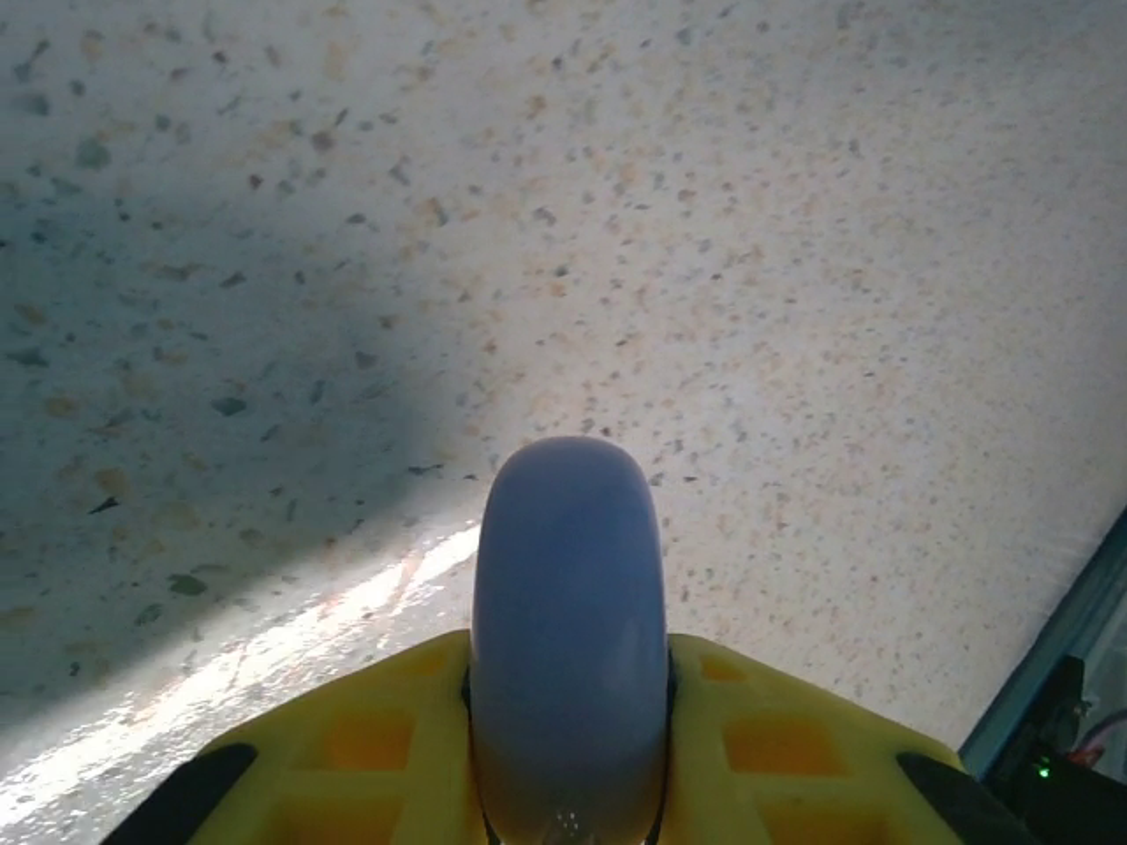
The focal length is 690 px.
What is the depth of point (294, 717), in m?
0.066
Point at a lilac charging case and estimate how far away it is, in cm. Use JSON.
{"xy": [566, 617], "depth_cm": 6.4}
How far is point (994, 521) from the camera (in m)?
0.310
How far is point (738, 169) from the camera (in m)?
0.159
